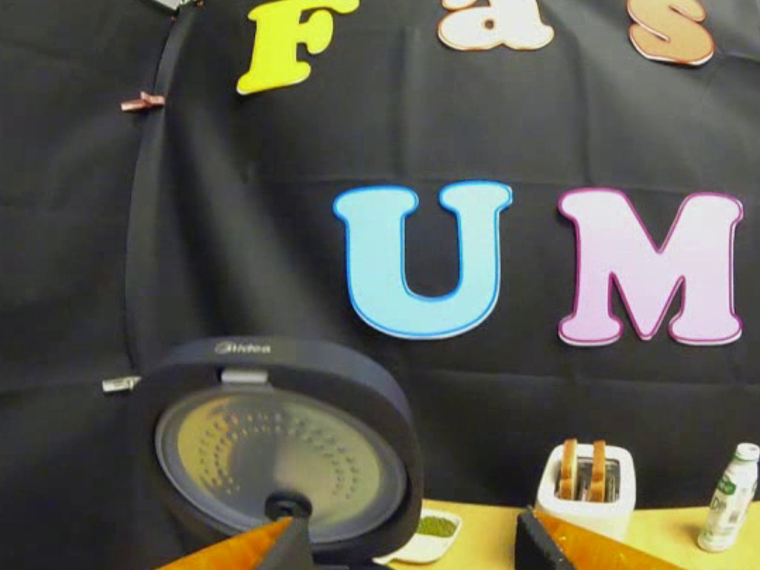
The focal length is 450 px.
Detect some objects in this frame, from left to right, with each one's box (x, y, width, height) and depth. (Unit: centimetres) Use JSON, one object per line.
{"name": "blue letter U", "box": [333, 181, 179, 159], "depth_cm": 82.5}
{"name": "purple letter M", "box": [558, 189, 185, 157], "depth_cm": 71.9}
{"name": "white bottle", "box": [698, 443, 62, 109], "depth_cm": 45.9}

